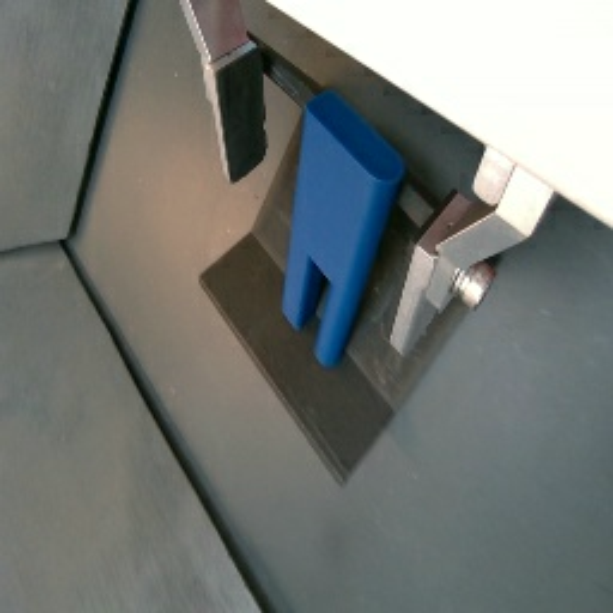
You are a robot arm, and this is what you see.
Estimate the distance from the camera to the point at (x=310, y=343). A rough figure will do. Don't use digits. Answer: twenty-one centimetres
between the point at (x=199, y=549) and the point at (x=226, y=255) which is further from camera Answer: the point at (x=199, y=549)
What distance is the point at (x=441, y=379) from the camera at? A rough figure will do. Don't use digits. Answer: nineteen centimetres
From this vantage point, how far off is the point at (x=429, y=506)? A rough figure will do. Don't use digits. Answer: twenty centimetres
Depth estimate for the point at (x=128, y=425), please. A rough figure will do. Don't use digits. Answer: thirty centimetres
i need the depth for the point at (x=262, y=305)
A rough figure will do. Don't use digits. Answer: twenty-two centimetres
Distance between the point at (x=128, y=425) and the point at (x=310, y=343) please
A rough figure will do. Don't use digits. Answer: eighteen centimetres
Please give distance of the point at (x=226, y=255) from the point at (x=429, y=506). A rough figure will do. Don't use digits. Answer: sixteen centimetres
